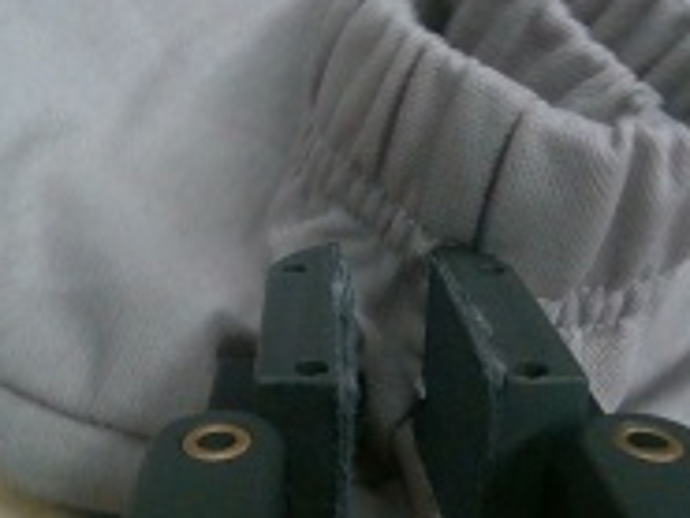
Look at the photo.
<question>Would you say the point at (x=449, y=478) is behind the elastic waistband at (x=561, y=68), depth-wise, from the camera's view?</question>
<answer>no</answer>
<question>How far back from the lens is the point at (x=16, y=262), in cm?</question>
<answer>~11.2 cm</answer>
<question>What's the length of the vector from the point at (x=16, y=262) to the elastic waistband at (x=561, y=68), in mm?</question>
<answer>~83 mm</answer>
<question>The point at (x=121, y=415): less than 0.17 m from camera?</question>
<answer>yes</answer>
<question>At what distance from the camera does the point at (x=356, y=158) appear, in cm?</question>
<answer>~11.8 cm</answer>
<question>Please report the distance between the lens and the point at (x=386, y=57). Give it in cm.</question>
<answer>~10.9 cm</answer>
